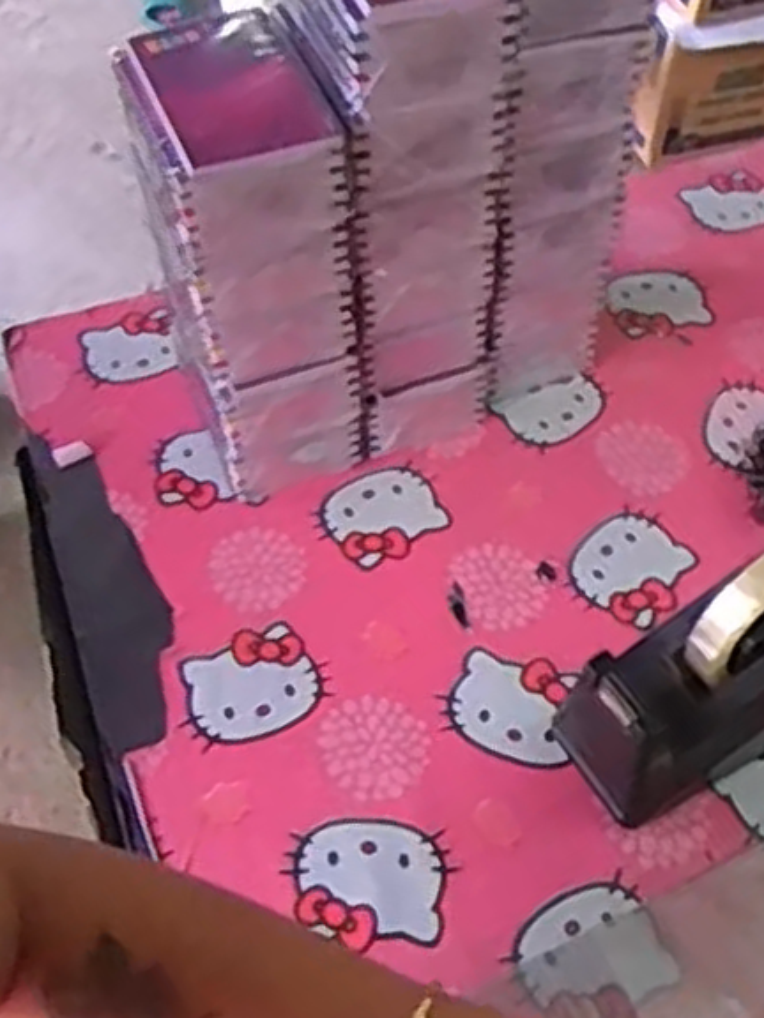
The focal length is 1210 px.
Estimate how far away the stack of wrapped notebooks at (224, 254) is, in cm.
75.4
